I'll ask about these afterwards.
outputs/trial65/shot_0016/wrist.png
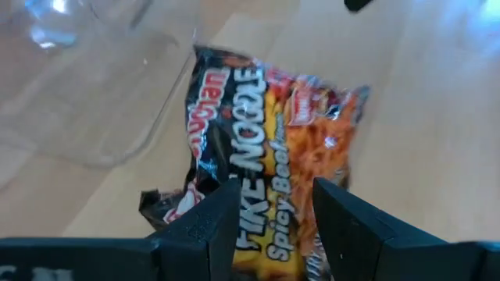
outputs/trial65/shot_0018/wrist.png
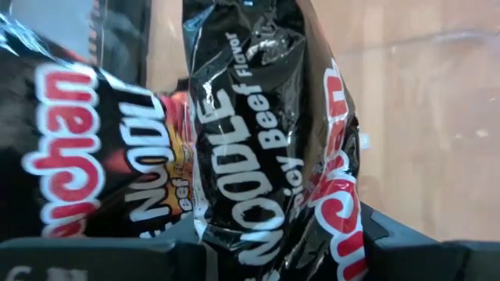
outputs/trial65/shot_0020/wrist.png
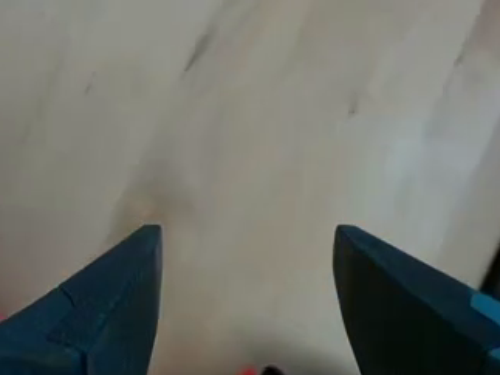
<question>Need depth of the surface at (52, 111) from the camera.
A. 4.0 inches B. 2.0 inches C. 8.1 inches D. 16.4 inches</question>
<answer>C</answer>
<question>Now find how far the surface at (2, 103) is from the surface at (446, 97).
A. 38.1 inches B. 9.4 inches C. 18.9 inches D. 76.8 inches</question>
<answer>B</answer>
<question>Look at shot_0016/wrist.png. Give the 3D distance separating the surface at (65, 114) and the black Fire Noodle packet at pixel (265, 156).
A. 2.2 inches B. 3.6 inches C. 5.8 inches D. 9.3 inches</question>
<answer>C</answer>
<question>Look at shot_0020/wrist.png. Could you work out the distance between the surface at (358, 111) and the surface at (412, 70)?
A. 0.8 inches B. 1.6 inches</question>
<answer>B</answer>
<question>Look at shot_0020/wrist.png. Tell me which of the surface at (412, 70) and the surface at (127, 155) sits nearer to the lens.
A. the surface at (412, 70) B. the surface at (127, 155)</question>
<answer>B</answer>
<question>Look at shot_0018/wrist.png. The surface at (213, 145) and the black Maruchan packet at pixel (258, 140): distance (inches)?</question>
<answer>0.5 inches</answer>
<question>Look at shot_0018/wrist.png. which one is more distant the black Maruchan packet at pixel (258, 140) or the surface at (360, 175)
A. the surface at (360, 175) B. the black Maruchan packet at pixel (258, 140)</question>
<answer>A</answer>
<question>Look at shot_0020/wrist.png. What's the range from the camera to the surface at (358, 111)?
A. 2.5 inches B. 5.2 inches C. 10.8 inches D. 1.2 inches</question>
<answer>C</answer>
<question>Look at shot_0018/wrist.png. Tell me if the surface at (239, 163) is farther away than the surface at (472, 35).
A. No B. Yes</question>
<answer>A</answer>
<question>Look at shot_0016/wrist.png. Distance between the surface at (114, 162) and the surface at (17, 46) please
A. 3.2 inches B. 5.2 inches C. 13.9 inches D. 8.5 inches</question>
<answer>B</answer>
